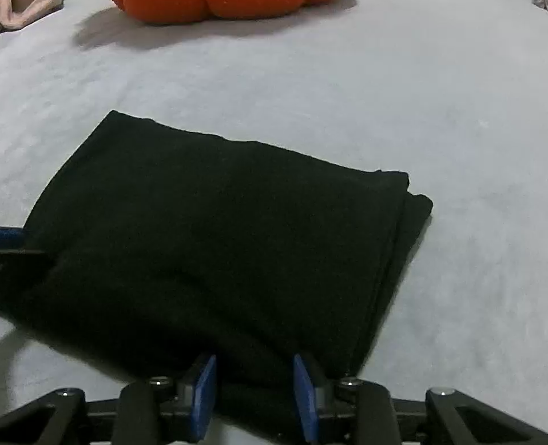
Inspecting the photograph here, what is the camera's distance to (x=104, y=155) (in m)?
0.25

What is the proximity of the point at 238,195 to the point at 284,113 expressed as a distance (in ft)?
0.43

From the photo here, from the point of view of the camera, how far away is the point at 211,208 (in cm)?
20.2

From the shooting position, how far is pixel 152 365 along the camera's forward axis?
0.15 m

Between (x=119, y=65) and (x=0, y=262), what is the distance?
1.085ft

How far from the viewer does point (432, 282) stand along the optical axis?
0.19 meters

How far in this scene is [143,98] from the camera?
355 mm

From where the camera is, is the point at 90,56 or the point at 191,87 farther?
the point at 90,56

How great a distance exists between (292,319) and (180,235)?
0.07 metres

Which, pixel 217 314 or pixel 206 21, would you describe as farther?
pixel 206 21

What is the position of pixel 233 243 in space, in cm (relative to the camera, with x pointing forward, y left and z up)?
(18.9, 1.8, -0.9)

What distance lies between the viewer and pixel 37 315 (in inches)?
6.93

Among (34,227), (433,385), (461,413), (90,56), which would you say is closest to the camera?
(461,413)

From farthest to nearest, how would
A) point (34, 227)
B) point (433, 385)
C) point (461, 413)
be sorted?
point (34, 227) → point (433, 385) → point (461, 413)

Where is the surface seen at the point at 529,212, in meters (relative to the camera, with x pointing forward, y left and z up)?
(0.228, -0.158, 0.010)

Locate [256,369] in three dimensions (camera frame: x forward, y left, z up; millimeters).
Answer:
(138, 6, -50)

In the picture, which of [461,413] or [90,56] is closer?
[461,413]

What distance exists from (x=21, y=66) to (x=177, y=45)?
23.6 centimetres

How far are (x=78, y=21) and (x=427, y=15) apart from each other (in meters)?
0.57

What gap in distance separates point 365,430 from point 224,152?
0.19 m

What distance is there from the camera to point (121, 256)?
18.7 cm

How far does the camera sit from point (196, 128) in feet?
1.01

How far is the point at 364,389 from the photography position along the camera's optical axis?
91 millimetres
